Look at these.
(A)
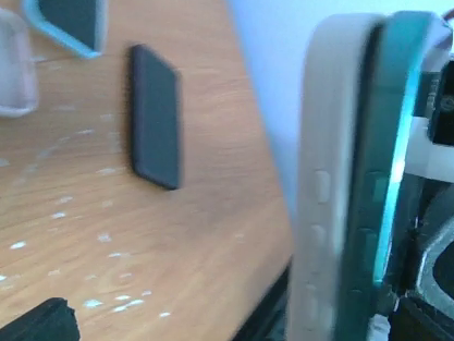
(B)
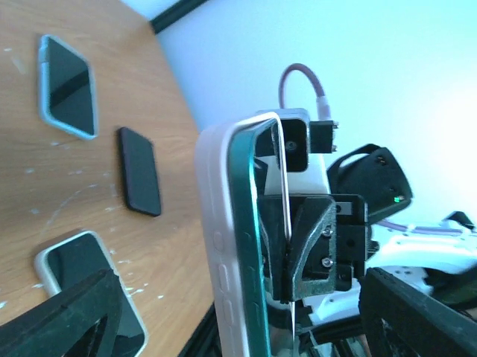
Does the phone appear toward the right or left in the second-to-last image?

left

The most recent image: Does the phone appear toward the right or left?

left

